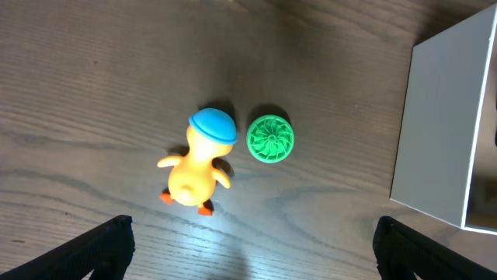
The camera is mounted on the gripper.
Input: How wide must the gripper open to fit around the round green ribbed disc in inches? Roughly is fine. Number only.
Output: 2
